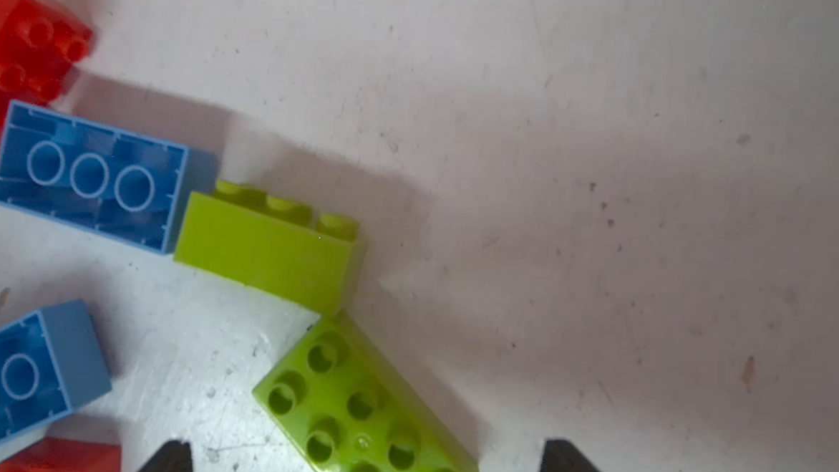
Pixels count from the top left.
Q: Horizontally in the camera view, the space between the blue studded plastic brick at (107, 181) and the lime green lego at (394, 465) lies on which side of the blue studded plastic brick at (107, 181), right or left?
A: right
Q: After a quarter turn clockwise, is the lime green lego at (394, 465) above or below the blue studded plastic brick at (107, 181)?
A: below
